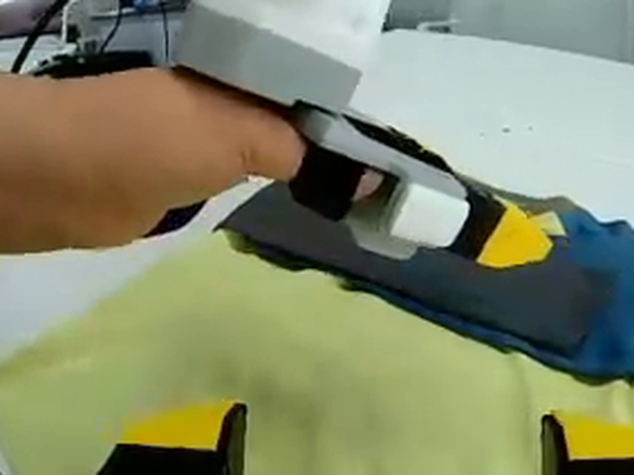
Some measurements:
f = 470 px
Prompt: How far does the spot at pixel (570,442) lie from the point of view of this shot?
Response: about 8.2cm

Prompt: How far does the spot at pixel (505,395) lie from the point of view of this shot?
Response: about 23.3cm

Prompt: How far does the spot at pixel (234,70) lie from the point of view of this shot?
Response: about 14.9cm

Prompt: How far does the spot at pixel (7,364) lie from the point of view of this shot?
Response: about 29.4cm

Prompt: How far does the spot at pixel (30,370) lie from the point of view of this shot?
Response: about 28.6cm

